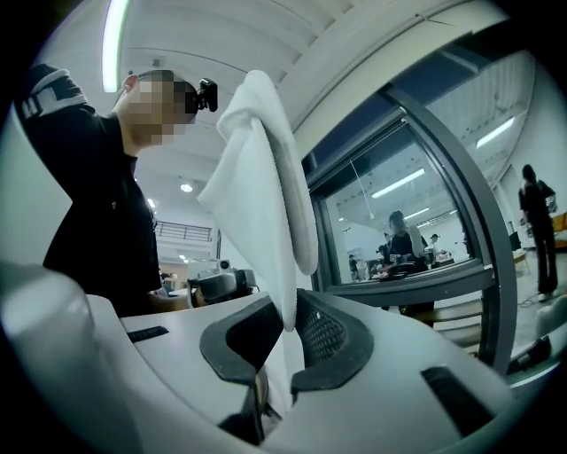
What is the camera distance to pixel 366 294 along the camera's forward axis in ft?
1.760

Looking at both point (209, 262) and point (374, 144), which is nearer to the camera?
point (209, 262)

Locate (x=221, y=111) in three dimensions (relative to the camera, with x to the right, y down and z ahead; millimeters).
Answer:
(-754, -1315, 1160)

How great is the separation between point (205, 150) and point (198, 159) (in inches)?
8.85

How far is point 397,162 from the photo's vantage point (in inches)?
23.59

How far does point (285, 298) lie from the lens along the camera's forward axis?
7.9 cm

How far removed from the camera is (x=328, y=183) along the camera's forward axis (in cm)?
89.9

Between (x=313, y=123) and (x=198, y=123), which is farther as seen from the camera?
(x=198, y=123)

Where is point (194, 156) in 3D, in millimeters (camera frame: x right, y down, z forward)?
(-1444, -1078, 1687)

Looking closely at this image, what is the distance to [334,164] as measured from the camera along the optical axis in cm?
79.3

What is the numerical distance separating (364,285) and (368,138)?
0.780m

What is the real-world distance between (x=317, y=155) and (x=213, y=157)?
1677 millimetres

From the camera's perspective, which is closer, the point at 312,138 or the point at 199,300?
the point at 199,300

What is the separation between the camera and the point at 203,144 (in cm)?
152.6

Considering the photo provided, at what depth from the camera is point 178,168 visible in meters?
1.548

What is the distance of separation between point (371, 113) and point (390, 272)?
2.944ft

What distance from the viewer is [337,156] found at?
0.766 meters

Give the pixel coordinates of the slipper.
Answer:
[266, 177]
